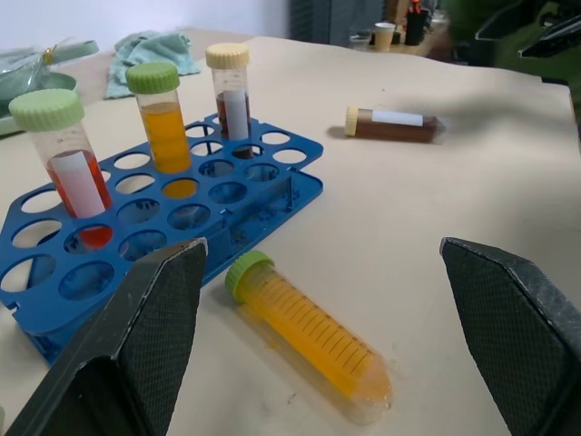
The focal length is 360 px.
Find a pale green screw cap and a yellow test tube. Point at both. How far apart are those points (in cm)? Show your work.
Pale green screw cap: at (45, 109), depth ≈ 18.8 cm
Yellow test tube: at (339, 356), depth ≈ 18.4 cm
Difference in the image plane ≈ 20.2 cm
Depth difference = 18.8 - 18.4 = 0.4 cm
Straight-line distance = sqrt(difference in the image plane^2 + depth difference^2) = sqrt(20.2^2 + 0.4^2) = 20.2 cm
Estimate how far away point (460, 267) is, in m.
0.091
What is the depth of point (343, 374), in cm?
17.8
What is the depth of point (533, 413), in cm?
6.5
